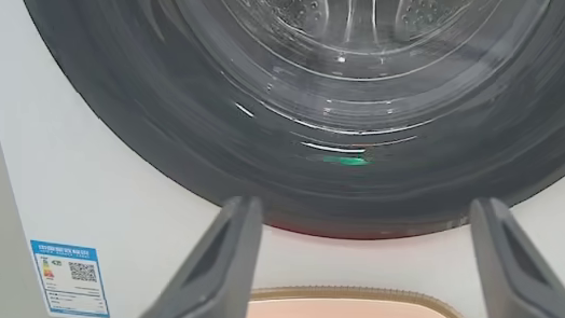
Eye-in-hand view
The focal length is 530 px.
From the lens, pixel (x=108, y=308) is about 598 millimetres away.
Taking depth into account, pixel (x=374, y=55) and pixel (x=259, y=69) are 96 millimetres apart.
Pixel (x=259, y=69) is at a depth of 439 millimetres.
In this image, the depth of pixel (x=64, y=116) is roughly 484 millimetres.
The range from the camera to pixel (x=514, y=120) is 386 millimetres.
